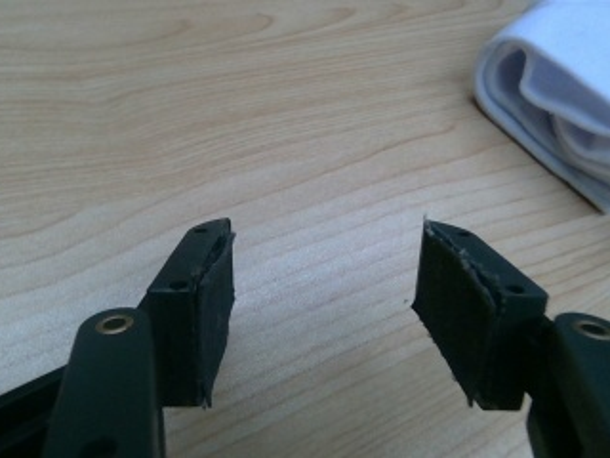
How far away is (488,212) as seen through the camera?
16.2 centimetres

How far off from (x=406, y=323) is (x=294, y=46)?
0.140 meters

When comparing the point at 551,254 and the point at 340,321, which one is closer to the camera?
the point at 340,321

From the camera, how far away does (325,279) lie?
13.0cm

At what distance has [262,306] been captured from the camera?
0.121 metres

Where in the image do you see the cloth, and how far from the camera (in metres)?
[591, 90], 0.157 metres

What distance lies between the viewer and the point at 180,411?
100 mm

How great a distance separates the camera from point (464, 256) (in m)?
0.083

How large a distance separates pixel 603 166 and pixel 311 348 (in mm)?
131

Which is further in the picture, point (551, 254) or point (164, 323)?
point (551, 254)

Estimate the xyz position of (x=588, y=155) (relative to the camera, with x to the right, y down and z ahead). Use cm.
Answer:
(10.9, -2.8, 16.3)

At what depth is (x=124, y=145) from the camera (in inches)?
5.60

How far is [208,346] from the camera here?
0.077 metres

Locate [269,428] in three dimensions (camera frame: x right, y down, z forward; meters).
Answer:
(-0.009, 0.050, 0.103)

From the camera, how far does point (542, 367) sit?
0.069 metres

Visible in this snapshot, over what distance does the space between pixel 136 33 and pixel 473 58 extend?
6.76 inches

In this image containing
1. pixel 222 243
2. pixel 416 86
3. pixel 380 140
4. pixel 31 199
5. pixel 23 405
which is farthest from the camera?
pixel 416 86

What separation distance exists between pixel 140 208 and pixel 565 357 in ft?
0.381
